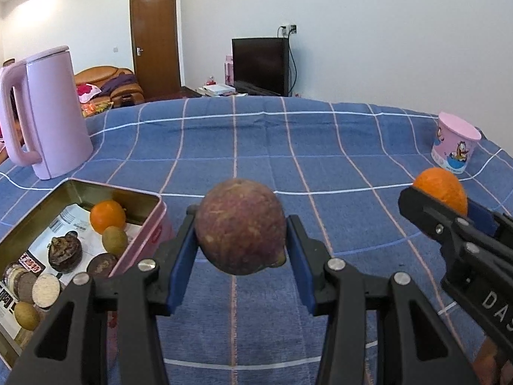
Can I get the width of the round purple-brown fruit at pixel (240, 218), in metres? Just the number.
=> 0.04
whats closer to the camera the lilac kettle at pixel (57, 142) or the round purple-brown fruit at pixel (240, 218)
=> round purple-brown fruit
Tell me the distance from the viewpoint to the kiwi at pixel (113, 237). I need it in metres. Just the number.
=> 0.18
